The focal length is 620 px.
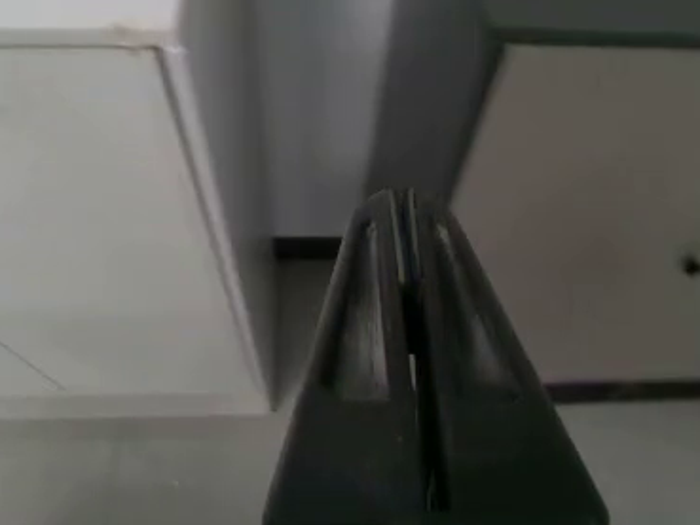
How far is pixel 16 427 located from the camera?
41.63 inches

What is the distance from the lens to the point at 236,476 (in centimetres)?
105.4

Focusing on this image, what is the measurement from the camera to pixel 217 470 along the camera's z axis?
1.057 meters

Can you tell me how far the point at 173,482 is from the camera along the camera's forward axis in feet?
3.427

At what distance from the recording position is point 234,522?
3.386ft

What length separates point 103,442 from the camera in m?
1.063

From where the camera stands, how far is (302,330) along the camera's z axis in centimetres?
116.2

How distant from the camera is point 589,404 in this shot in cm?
114.8

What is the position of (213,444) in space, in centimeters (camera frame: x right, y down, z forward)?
(-23.3, 31.0, 106.9)

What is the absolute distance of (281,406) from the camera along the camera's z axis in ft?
3.553
